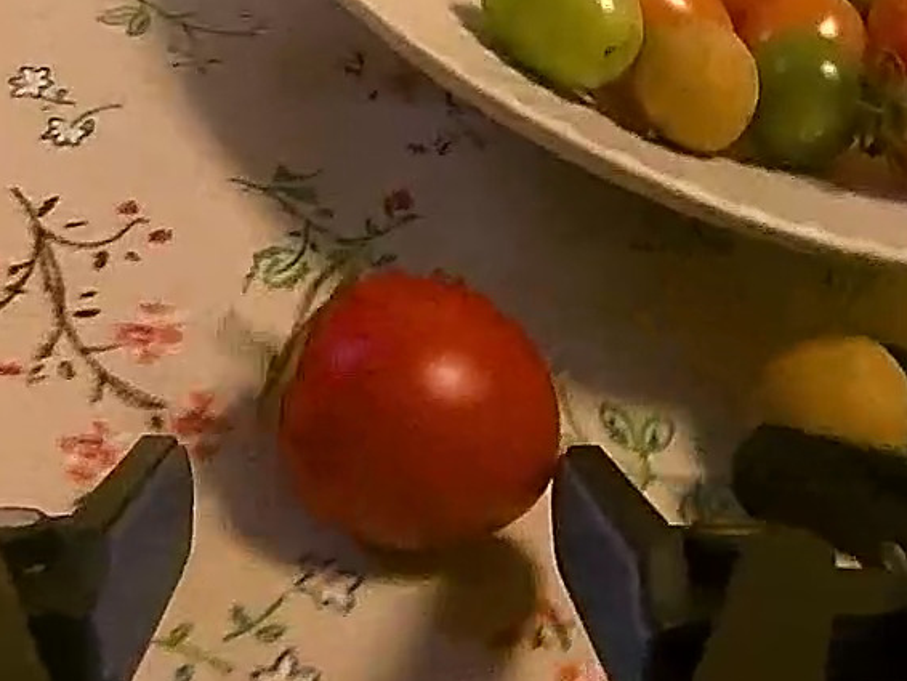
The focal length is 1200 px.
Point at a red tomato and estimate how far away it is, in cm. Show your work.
Location: (417, 407)
Endpoints: (354, 539), (480, 294)
Apparent size = sqrt((480 - 354)**2 + (539 - 294)**2) = 276 px
Real size ~ 3.5 cm
Depth = focal length * real size / apparent size = 1200 * 3.5 / 276 = 15.2 cm
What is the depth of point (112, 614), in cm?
10.3
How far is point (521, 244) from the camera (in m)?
0.22
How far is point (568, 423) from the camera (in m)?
0.19
